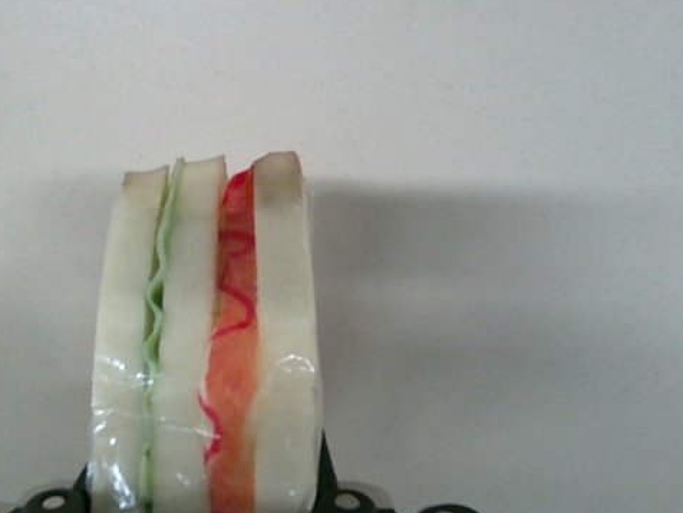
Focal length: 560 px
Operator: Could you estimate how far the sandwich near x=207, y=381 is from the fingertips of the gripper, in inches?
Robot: About 2.4 inches
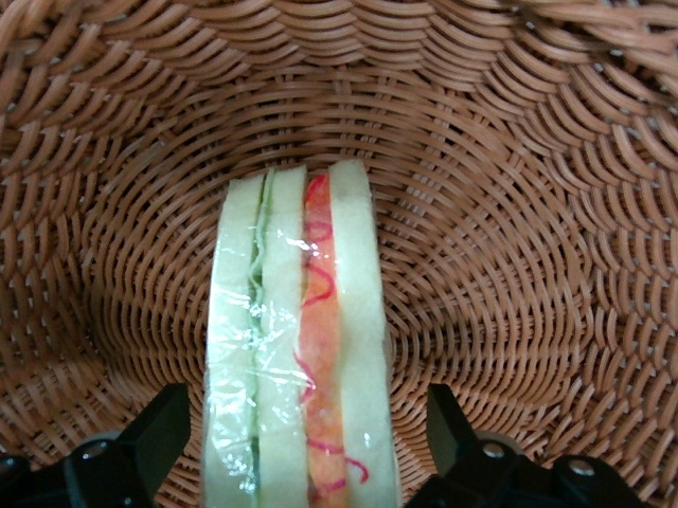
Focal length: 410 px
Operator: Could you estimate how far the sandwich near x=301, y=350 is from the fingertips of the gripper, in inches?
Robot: About 2.5 inches
